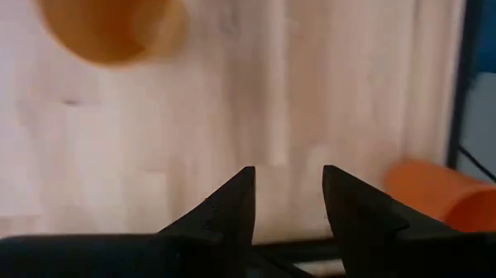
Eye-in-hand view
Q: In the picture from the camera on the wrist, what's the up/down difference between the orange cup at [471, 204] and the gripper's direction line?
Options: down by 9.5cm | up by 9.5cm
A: down by 9.5cm
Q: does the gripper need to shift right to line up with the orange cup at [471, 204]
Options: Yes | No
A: Yes
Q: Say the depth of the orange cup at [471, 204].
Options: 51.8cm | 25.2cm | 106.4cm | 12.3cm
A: 25.2cm
